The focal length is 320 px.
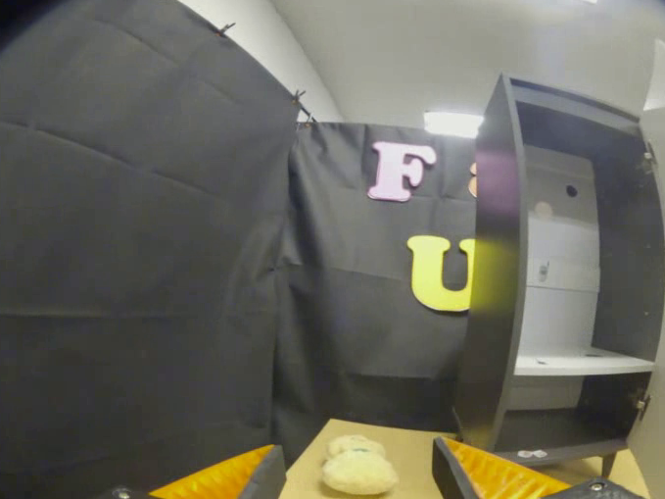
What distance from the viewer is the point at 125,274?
0.677 meters

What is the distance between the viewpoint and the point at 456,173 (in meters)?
1.448

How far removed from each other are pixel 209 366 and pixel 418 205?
1.153 m

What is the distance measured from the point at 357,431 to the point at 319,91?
351.8cm

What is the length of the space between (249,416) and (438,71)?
3580 millimetres

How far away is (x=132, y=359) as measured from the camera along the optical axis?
645mm

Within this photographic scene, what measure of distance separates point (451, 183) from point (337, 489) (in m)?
1.466

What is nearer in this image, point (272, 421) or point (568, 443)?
point (568, 443)

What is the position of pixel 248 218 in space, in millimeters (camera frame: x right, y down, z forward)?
(-335, -146, 1211)

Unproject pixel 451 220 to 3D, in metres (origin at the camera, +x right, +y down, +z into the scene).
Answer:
(0.539, -0.161, 1.348)

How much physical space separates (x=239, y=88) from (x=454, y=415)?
1593mm

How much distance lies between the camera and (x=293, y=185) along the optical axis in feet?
4.781

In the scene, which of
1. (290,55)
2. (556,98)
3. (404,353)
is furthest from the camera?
(290,55)

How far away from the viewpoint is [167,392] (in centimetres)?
72.1

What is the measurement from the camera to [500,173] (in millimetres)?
631

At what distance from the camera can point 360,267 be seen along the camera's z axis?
1289 millimetres

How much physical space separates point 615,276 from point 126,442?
1.430m

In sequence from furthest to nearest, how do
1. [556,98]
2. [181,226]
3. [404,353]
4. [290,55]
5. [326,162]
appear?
[290,55], [326,162], [404,353], [181,226], [556,98]

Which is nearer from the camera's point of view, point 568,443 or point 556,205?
point 568,443

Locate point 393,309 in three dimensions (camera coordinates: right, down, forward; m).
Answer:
(0.233, 0.259, 1.164)

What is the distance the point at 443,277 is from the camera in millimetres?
1241

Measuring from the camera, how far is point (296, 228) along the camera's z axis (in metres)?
1.382

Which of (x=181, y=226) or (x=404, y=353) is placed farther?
(x=404, y=353)
